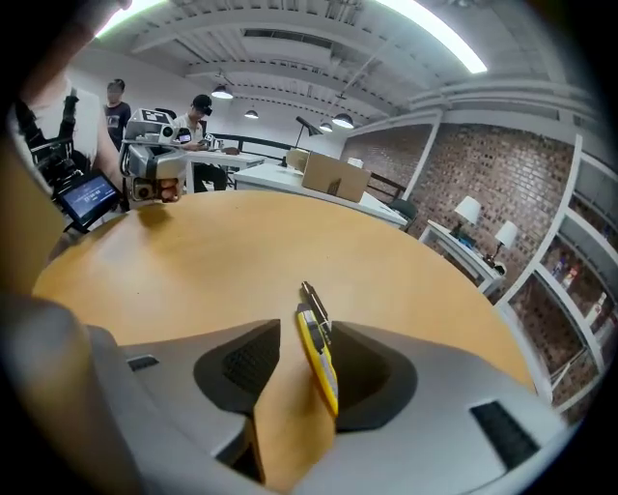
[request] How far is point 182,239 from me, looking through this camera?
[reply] 174 mm
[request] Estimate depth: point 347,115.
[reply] 2410 mm
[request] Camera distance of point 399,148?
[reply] 2415 mm
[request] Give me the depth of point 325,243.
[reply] 271 mm
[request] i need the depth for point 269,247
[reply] 216 mm
